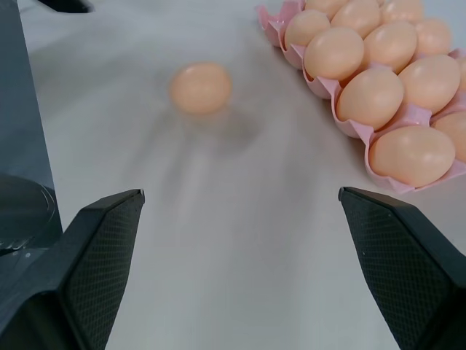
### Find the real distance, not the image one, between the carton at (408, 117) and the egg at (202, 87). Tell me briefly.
As the crow flies, the carton at (408, 117) to the egg at (202, 87) is 15 cm.

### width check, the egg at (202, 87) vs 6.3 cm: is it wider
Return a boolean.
false

